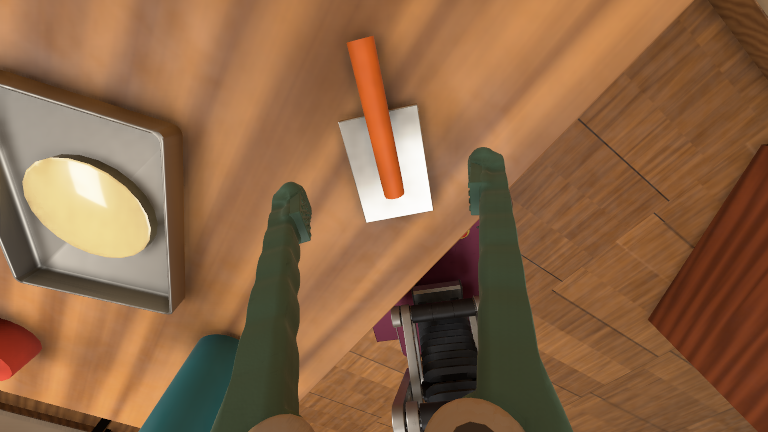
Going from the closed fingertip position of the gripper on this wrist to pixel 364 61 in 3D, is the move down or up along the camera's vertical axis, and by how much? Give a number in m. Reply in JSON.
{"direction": "up", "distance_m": 0.068}

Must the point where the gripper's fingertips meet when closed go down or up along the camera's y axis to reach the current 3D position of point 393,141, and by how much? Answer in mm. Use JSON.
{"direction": "up", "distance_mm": 31}

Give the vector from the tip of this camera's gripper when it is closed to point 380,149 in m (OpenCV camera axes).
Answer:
(-0.004, -0.025, 0.016)

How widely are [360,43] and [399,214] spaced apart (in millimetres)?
118

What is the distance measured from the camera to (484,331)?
65mm

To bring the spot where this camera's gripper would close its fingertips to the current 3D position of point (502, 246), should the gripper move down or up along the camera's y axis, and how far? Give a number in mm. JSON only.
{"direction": "down", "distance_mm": 30}

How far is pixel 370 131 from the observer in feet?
0.606

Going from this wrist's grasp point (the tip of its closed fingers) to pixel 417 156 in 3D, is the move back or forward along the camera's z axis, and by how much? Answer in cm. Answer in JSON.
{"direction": "forward", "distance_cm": 2.8}

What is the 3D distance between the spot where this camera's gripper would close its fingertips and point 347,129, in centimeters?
5.2

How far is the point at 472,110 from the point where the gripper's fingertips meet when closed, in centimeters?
8.1

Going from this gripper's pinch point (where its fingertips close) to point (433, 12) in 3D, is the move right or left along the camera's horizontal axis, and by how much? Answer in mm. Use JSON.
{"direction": "right", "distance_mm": 28}

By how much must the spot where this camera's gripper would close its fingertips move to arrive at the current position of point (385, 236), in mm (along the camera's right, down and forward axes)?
(0, 38, 72)

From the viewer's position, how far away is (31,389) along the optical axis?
37.0 cm

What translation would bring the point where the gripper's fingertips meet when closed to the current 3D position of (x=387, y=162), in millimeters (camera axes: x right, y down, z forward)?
(1, -17, 21)

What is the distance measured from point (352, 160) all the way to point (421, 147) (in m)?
0.050

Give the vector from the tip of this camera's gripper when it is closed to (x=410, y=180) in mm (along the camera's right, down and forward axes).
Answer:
(18, -6, 37)

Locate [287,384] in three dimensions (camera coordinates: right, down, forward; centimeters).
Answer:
(-2.3, 4.0, 6.7)

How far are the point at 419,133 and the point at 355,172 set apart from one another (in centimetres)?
5.3

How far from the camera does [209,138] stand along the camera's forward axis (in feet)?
0.668

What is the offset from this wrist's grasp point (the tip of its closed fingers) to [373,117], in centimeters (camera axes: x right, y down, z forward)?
(-0.8, -4.2, 0.5)
